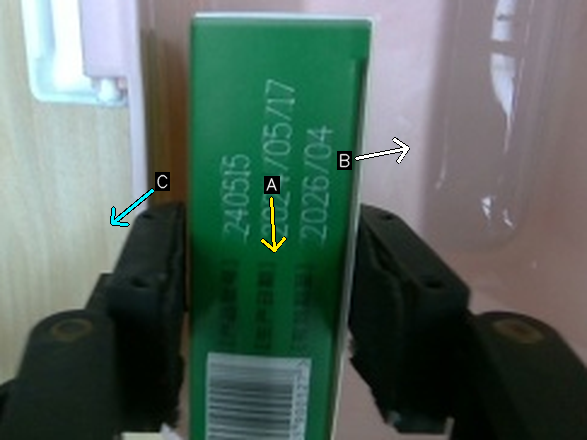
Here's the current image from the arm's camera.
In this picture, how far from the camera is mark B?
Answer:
Around 236 millimeters.
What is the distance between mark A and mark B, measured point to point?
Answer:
Around 161 millimeters, point to point.
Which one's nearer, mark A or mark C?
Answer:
Mark A is nearer the lens.
